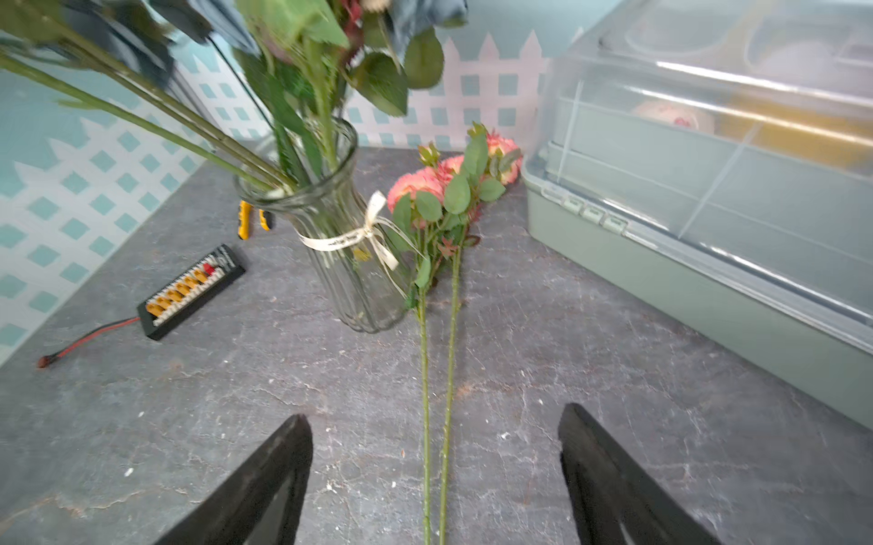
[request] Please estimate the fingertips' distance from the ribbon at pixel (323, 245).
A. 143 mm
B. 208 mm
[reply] B
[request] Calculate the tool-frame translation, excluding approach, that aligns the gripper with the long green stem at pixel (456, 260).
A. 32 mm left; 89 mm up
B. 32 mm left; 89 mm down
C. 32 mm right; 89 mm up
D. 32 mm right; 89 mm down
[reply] D
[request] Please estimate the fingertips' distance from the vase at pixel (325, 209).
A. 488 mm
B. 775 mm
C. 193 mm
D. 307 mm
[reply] C
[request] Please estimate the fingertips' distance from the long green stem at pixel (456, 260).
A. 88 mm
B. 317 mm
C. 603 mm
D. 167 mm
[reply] B
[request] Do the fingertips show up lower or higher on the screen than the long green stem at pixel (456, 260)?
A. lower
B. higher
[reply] A
